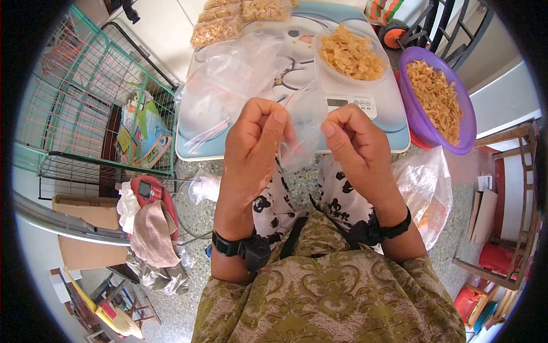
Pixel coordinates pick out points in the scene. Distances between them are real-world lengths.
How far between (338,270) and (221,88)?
1.405ft

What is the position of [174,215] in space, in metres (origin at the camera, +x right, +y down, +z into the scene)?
(-0.329, 0.135, 0.461)

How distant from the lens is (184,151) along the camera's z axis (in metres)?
0.377

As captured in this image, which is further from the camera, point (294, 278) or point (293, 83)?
point (293, 83)

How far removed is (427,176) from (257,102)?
481mm

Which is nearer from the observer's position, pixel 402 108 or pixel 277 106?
pixel 277 106

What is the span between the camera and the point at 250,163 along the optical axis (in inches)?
7.00

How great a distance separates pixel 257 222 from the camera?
41.2 centimetres

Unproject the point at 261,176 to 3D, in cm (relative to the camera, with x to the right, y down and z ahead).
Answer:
(-2.1, 0.5, 18.4)

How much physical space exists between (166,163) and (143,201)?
523 mm

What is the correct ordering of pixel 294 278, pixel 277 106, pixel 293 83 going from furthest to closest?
1. pixel 293 83
2. pixel 294 278
3. pixel 277 106

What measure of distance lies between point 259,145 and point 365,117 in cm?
11.6

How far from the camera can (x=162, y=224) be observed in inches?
16.37

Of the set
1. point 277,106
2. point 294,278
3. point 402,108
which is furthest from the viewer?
point 402,108

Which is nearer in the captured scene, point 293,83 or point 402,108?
point 402,108

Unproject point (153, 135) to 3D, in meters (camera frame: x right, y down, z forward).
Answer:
(-0.781, -0.218, 0.851)

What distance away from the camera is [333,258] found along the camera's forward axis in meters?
0.264

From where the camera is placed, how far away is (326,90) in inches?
13.62

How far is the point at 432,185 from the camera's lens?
0.369m

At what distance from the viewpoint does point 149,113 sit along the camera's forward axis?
84.9 cm

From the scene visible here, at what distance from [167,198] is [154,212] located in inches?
2.64

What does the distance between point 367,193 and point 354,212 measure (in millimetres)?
231

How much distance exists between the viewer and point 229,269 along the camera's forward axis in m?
0.246
